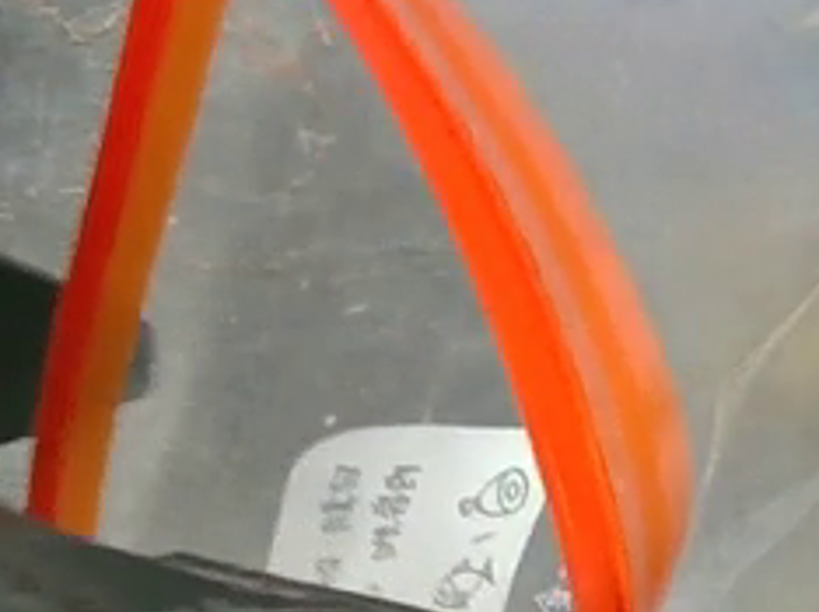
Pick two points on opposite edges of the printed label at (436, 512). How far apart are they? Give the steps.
Actual size ≈ 5.9 cm
Endpoints: (293, 473), (529, 537)
Size in pixels = sqrt((529 - 293)^2 + (537 - 473)^2) = 245 px
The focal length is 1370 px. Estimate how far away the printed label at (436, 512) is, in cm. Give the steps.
Depth = focal length * actual size / size in pixels = 1370 * 5.9 / 245 = 33.0 cm
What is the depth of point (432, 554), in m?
0.319
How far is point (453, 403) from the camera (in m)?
0.326
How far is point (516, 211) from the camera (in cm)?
10.8
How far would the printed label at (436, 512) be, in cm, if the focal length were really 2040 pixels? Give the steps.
Depth = focal length * actual size / size in pixels = 2040 * 5.9 / 245 = 49.1 cm
